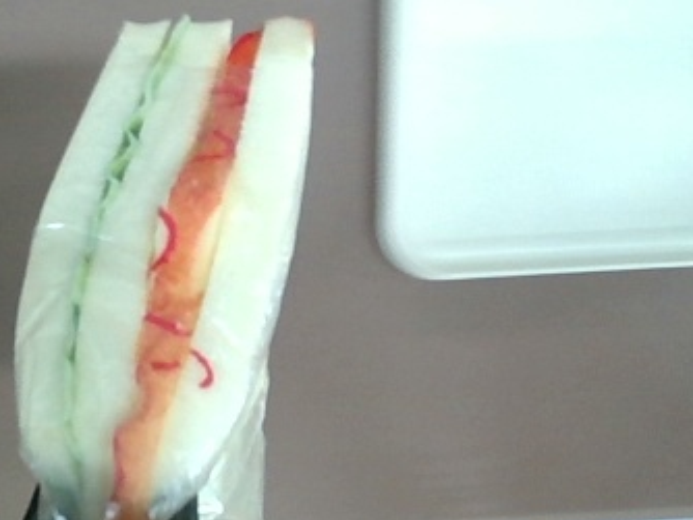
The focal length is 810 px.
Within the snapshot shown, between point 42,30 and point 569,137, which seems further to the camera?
point 569,137

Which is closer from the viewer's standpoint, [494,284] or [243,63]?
[243,63]

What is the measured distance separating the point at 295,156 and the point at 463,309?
0.316m

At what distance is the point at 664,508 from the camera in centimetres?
53.5

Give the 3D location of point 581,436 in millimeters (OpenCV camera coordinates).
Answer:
(136, 103, 504)

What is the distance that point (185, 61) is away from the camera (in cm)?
16.6

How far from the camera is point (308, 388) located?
46.0 cm

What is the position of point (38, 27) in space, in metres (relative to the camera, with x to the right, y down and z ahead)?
(-0.147, -0.111, 0.362)

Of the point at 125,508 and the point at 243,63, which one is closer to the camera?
the point at 125,508

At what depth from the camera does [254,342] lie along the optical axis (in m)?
0.136

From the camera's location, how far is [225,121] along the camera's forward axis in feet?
0.513

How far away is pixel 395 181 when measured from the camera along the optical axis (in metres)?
0.421

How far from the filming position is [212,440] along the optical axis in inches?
5.03

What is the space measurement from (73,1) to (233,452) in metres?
0.296

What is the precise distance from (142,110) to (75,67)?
24.1 cm

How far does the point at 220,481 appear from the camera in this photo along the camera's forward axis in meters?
0.137

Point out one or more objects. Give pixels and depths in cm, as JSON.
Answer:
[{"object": "sandwich", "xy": [169, 262], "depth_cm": 13.8}]

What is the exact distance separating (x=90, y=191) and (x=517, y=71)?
1.014 ft
